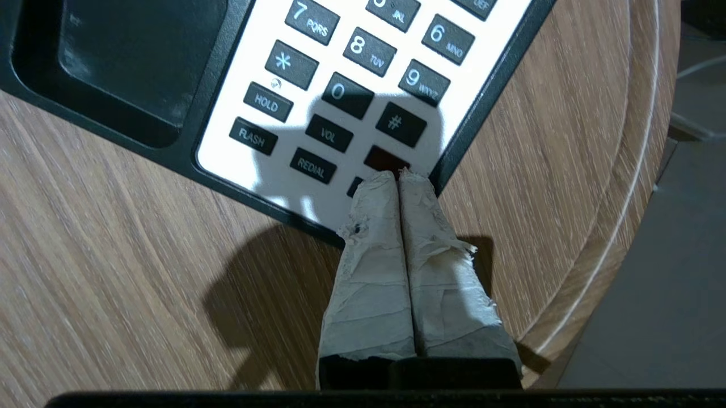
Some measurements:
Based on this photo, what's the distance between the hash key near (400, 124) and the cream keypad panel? 1.5 cm
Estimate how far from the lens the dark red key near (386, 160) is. 12.3 cm
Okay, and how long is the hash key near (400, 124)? 1.4 cm
